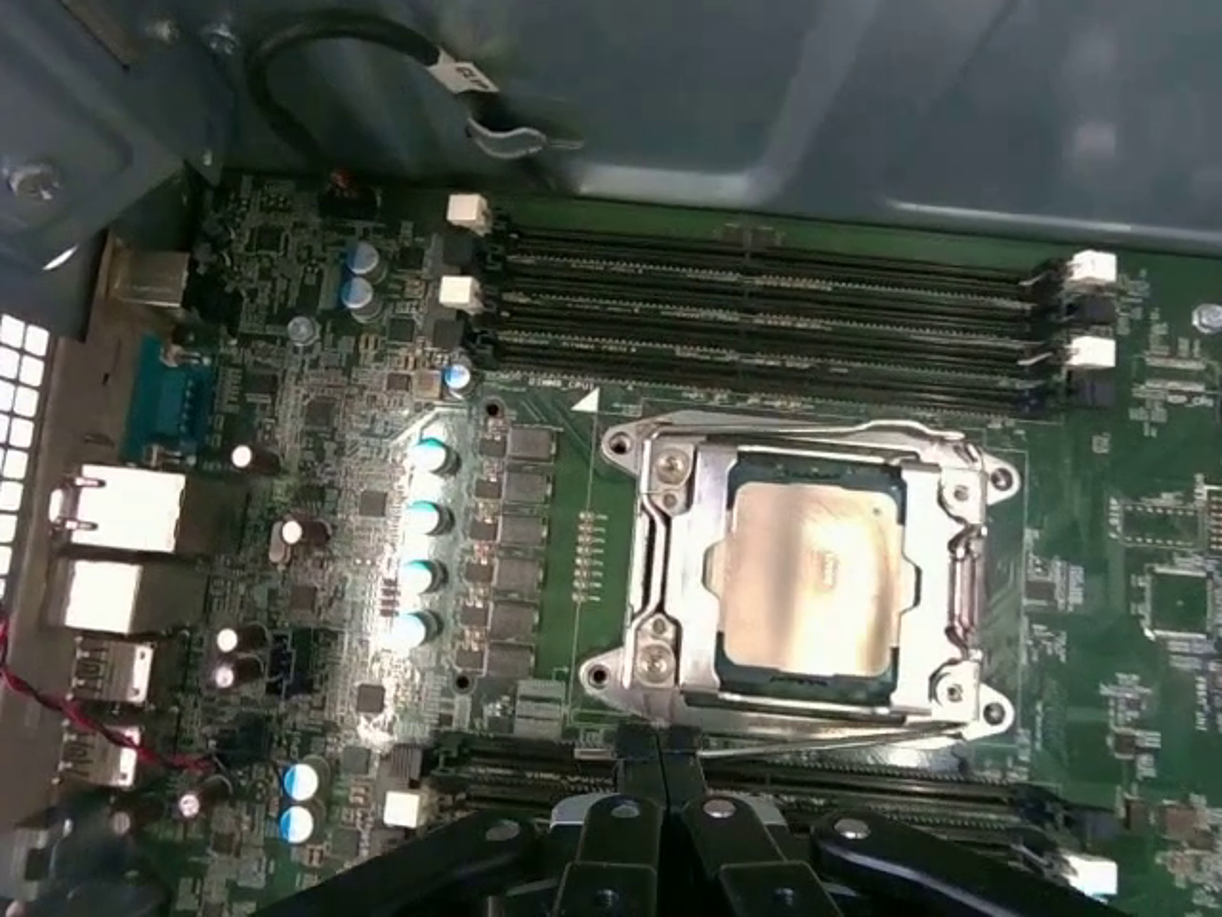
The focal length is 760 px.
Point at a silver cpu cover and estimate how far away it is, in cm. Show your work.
Location: (808, 600)
Edges: (633, 569), (982, 585)
Span in pixels = √((982 − 633)² + (585 − 569)²) = 349 px
Physical span ≈ 8.2 cm
Depth = focal length × physical span ÷ span in pixels = 760 × 8.2 ÷ 349 = 17.9 cm
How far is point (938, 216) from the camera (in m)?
0.188
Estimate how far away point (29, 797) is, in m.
0.154
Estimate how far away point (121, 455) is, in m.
0.171
